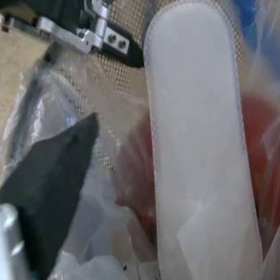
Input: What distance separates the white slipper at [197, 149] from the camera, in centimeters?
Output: 23.0
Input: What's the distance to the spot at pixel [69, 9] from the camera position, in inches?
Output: 6.8
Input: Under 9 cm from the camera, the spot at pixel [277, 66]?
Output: No
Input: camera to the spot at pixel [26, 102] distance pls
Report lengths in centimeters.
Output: 18.3
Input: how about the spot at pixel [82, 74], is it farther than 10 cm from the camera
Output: Yes
